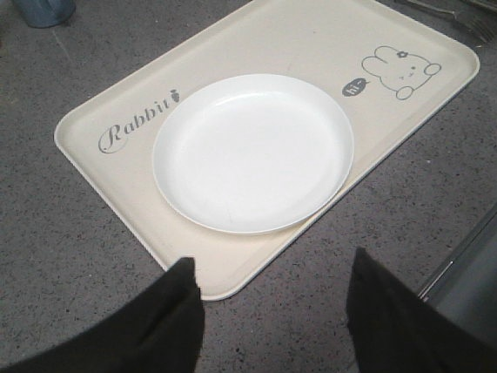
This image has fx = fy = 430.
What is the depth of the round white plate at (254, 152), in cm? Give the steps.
Actual span ≈ 18.2 cm
Opposite edges: (153, 153), (352, 153)
Apparent span = 352 − 153 = 199 px
Depth = focal length × actual span / apparent span = 430 × 18.2 / 199 = 39.3 cm
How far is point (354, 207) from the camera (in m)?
0.37
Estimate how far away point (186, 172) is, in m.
0.40
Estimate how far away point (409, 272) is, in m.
0.33
